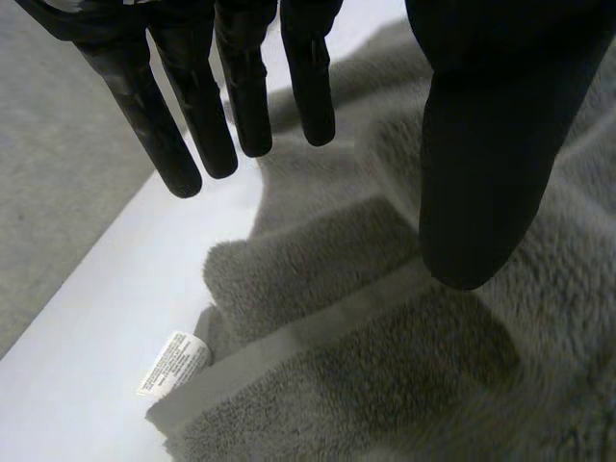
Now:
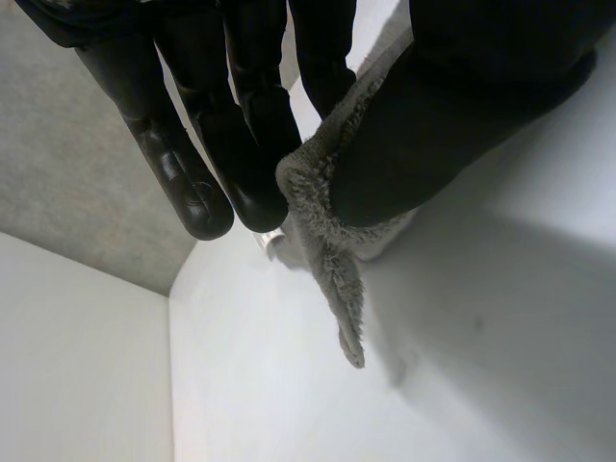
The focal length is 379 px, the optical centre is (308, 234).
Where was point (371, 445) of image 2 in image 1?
out of view
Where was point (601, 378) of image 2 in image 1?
out of view
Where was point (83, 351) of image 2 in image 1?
out of view
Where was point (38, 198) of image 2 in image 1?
out of view
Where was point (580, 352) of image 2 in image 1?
out of view
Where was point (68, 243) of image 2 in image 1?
out of view
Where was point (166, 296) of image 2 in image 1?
out of view
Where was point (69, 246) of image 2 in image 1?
out of view
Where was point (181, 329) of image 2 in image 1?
out of view
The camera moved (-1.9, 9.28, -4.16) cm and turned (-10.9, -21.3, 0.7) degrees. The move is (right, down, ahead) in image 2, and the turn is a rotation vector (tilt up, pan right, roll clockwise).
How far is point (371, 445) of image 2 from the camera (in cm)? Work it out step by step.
Same point in image 1: out of view, so can't triangulate
Depth ≈ 20.7 cm
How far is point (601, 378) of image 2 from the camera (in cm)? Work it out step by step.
Same point in image 1: out of view, so can't triangulate
Depth ≈ 14.6 cm
